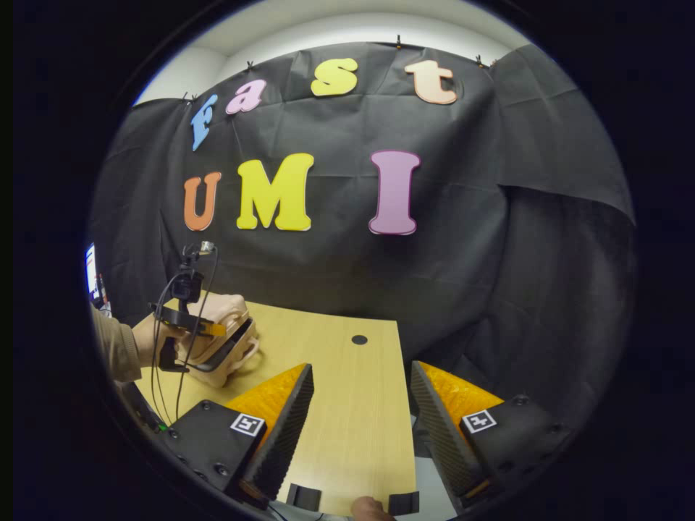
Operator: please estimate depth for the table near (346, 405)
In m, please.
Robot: 0.487 m
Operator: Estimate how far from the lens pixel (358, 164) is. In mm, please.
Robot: 769 mm
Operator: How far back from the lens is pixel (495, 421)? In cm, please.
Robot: 5.8 cm
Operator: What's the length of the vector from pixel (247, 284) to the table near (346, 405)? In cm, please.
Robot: 69.2 cm
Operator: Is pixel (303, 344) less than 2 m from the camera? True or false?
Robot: True
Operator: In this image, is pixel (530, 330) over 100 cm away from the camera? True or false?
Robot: False
